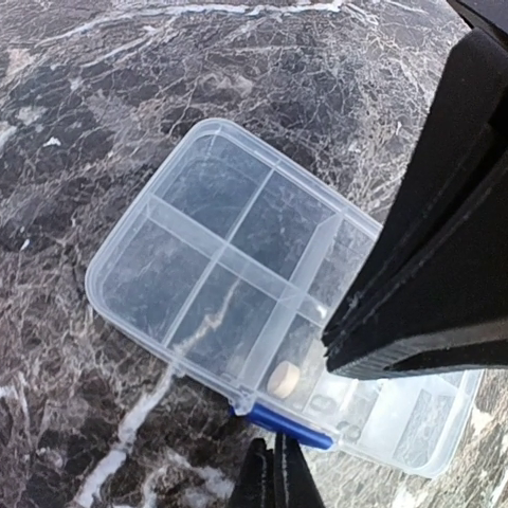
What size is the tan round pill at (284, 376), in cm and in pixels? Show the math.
Actual size ~ 1.2 cm
Opposite edges: (275, 396), (292, 363)
Size in the image = sqrt((292 - 275)**2 + (396 - 363)**2) = 37 px
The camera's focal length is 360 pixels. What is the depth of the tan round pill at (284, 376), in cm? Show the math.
Depth = focal length * actual size / size in the image = 360 * 1.2 / 37 = 11.7 cm
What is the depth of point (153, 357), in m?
0.100
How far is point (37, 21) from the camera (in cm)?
10.8
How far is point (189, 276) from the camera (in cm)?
11.0
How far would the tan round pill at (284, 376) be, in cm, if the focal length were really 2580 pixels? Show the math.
Depth = focal length * actual size / size in the image = 2580 * 1.2 / 37 = 83.7 cm
